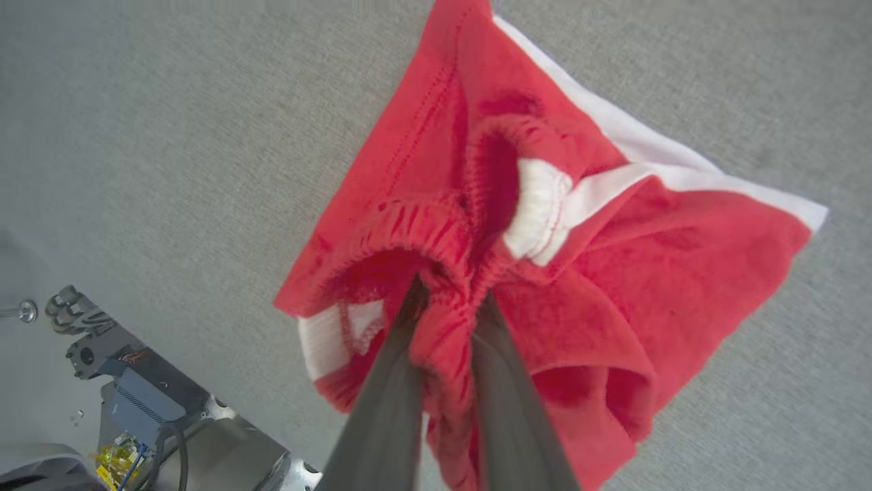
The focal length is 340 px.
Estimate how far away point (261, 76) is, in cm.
15.6
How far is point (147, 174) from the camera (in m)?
0.17
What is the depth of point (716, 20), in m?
0.13
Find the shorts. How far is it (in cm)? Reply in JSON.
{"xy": [614, 272], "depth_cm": 13.4}
